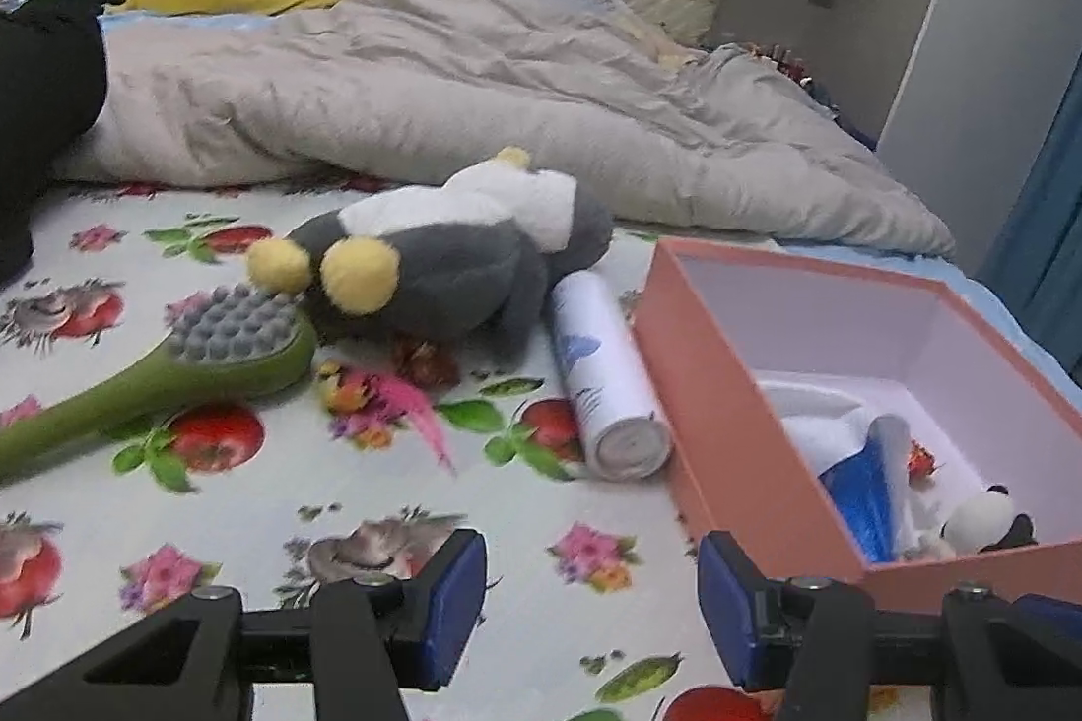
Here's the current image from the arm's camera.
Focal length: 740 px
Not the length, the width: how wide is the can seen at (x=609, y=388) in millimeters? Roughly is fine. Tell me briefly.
The can seen at (x=609, y=388): about 62 millimetres.
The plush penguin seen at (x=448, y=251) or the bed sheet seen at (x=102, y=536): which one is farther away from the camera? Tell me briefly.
The plush penguin, by depth.
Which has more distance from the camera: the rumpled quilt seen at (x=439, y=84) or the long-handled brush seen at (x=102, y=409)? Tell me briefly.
The farther one is the rumpled quilt.
